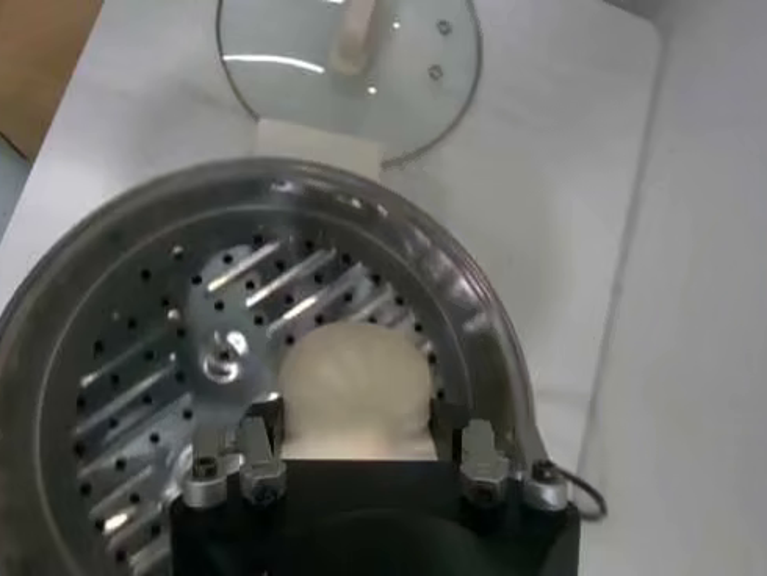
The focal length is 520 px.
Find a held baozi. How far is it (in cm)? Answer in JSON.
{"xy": [357, 390], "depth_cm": 22.9}
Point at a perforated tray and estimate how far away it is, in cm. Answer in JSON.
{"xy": [163, 392], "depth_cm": 33.1}
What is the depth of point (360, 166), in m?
0.325
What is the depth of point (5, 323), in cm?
25.8
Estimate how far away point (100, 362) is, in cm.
32.9
